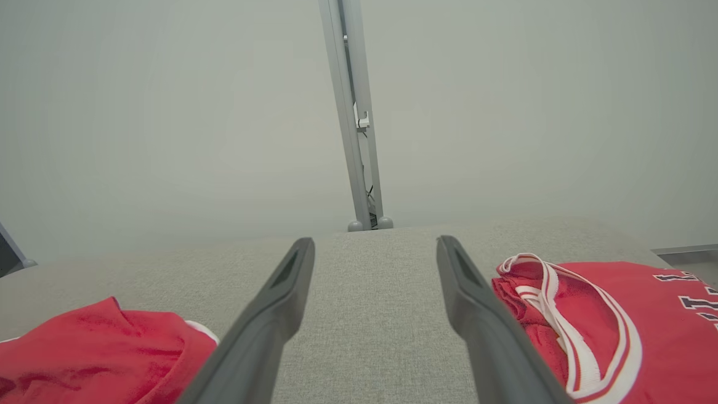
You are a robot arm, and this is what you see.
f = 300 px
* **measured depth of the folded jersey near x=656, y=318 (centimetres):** 21.9
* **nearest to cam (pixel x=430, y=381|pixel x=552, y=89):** pixel x=430, y=381
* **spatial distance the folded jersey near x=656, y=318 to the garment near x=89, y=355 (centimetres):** 44.8
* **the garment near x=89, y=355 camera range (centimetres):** 23.2
